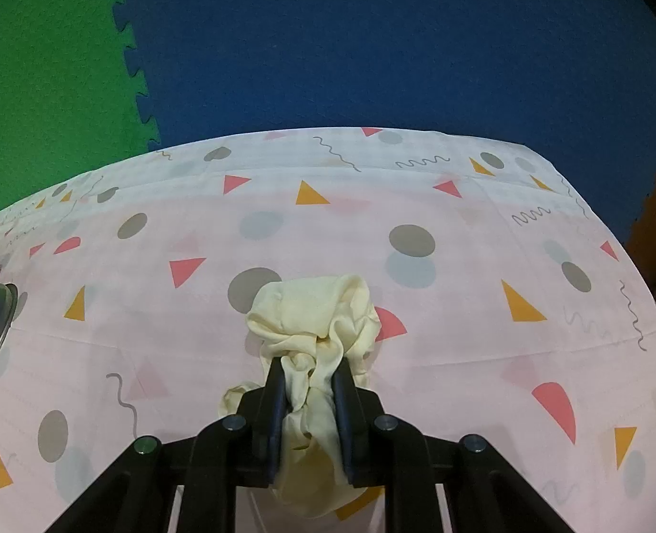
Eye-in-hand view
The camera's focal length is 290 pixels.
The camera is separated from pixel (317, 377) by 10.0 cm.
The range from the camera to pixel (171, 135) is 32.9 cm.
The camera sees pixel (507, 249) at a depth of 18.4 cm.
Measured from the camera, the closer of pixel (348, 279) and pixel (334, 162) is pixel (348, 279).
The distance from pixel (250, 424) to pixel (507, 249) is 19.8 cm.
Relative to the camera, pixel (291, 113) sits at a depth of 32.2 cm.
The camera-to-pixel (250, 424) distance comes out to 7.2 cm.
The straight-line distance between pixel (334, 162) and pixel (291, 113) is 11.7 cm.
